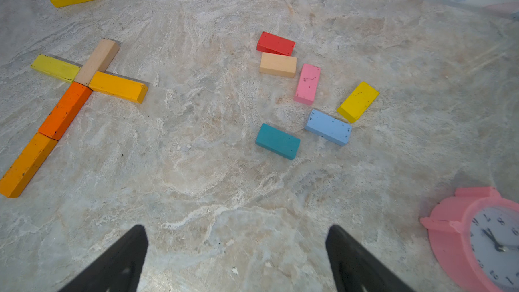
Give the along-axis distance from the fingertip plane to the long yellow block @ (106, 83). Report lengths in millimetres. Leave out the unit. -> 249
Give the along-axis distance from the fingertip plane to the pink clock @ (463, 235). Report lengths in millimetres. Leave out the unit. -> 81
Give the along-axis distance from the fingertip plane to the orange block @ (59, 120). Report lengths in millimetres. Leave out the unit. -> 206
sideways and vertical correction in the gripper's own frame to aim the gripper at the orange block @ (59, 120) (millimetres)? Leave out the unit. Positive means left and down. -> (+281, +39)
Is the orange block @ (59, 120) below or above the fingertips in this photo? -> above
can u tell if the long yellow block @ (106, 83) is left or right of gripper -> left
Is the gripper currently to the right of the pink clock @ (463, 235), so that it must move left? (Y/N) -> N
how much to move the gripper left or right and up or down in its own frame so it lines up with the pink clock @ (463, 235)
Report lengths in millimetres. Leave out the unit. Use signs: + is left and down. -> (-250, +109)
